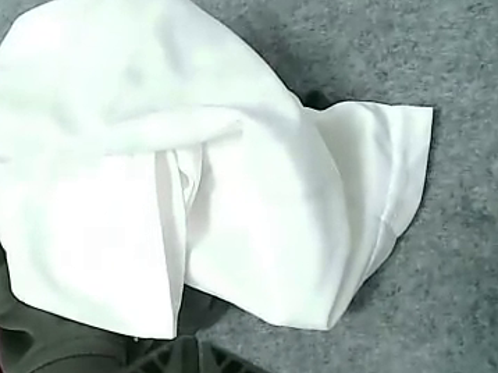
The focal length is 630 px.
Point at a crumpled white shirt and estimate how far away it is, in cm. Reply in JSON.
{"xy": [169, 164], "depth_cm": 25.4}
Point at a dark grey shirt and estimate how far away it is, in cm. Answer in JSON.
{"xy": [49, 338], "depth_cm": 26.1}
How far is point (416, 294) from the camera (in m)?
0.284
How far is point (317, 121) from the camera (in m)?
0.284
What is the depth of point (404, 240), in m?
0.294
